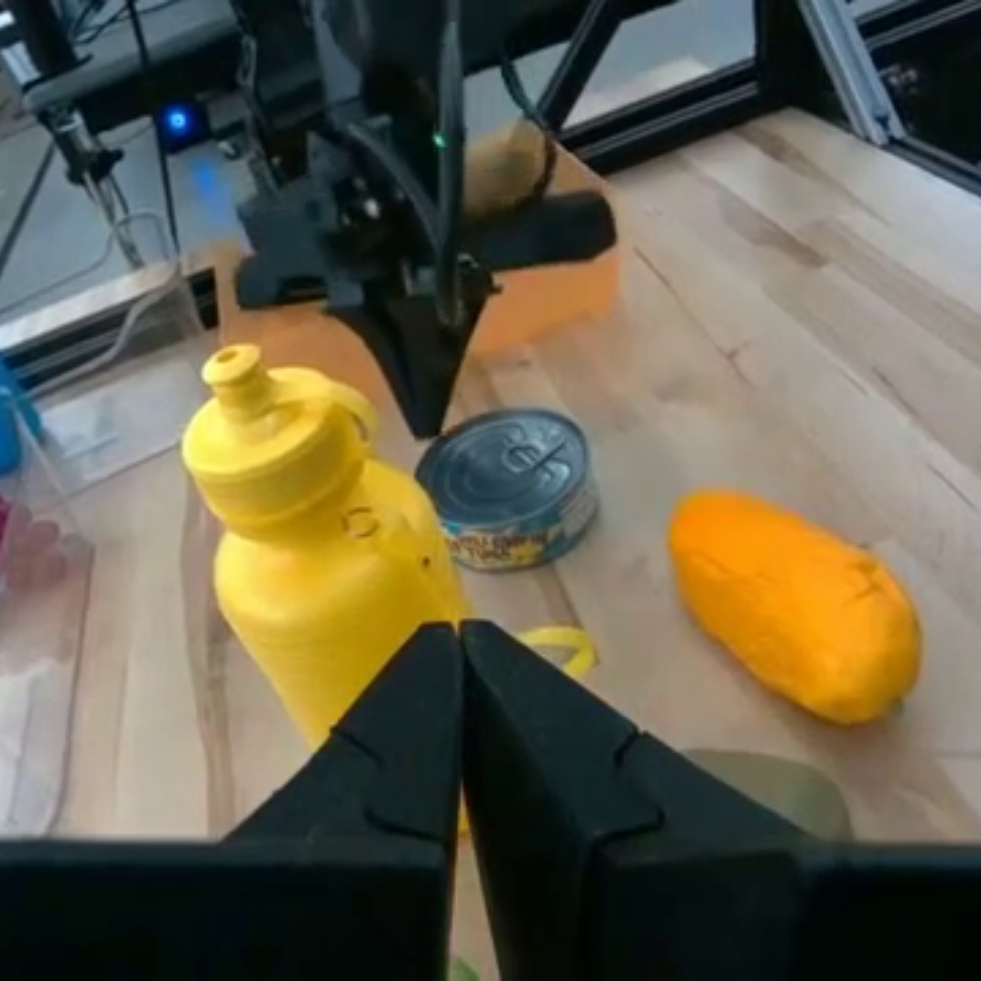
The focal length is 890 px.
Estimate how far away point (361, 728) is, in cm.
7.5
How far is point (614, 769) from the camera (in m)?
0.07
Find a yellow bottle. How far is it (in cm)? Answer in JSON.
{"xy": [331, 562], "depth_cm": 24.7}
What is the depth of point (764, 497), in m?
0.40
